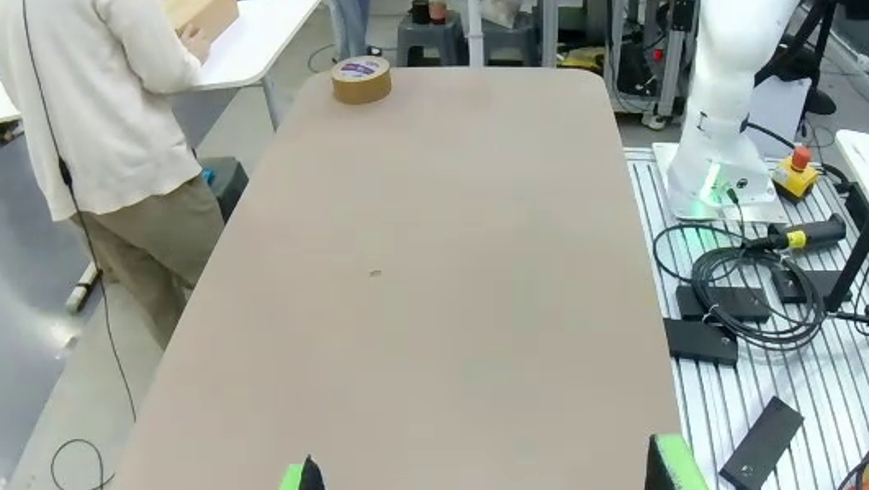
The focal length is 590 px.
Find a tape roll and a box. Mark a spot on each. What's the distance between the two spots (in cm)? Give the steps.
Tape roll: pixel (362, 76), depth ≈ 104.9 cm
Box: pixel (210, 9), depth ≈ 136.2 cm
Gap in the image plane ≈ 56.0 cm
Depth gap = 136.2 - 104.9 = 31.3 cm
Straight-line distance = √(gap in the image plane² + depth gap²) = √(56.0² + 31.3²) = 64.2 cm
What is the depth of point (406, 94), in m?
1.074
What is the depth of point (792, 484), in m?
0.647
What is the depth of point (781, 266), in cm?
89.2
